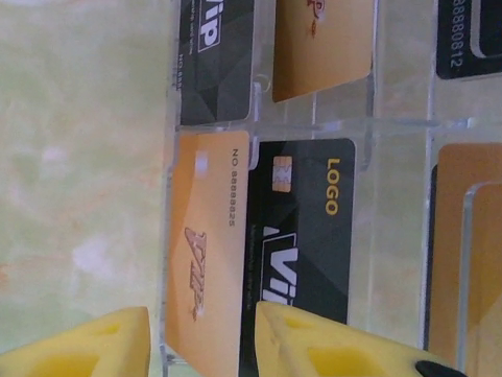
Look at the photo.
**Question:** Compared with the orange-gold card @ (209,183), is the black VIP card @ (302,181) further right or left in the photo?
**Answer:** right

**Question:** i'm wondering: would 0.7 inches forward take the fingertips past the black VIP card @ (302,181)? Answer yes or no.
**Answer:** no

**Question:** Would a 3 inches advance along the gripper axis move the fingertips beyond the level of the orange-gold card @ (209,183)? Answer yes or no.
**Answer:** yes

